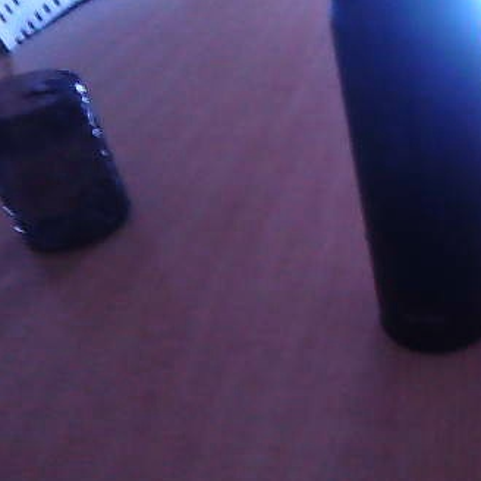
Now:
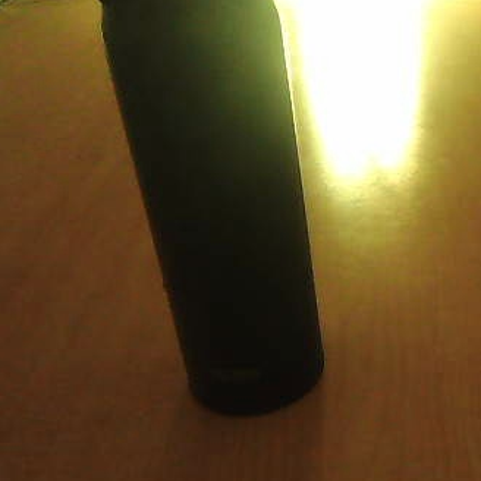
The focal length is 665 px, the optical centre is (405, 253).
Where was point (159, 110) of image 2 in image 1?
[380, 94]
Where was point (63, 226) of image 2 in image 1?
[267, 157]
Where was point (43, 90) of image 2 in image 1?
[239, 15]
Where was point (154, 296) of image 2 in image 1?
[347, 232]
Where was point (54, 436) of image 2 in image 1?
[274, 352]
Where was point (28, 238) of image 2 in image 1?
[239, 167]
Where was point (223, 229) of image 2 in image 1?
[425, 196]
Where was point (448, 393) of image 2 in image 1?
out of view
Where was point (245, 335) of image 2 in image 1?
[435, 286]
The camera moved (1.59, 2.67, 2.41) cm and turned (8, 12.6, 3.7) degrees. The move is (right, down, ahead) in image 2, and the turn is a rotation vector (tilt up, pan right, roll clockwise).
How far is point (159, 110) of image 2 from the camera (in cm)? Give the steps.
In image 1: (380, 94)
Lens distortion: small
Corrected for the turn = (380, 94) rotated by (-8, -12.6, -3.7) degrees = (225, 193)
Parallax in y = 193 − 110 = 83 px
Pixels from centre = 193 − 253 = -60 px
Depth = (focal length × move down − pixels from centre × move ahead) ÷ parallax = (665 × 2.67 − (-60) × 2.41) ÷ 83 = (1775.55 − (-144.6)) ÷ 83 = 1920.15 ÷ 83 = 23.1 cm
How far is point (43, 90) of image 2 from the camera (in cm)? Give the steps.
In image 1: (239, 15)
Lens distortion: small
Corrected for the turn = (239, 15) rotated by (-8, -12.6, -3.7) degrees = (69, 117)
Parallax in y = 117 − 90 = 27 px
Pixels from centre = 117 − 253 = -136 px
Depth = (focal length × move down − pixels from centre × move ahead) ÷ parallax = (665 × 2.67 − (-136) × 2.41) ÷ 27 = (1775.55 − (-327.76)) ÷ 27 = 2103.31 ÷ 27 = 77.9 cm
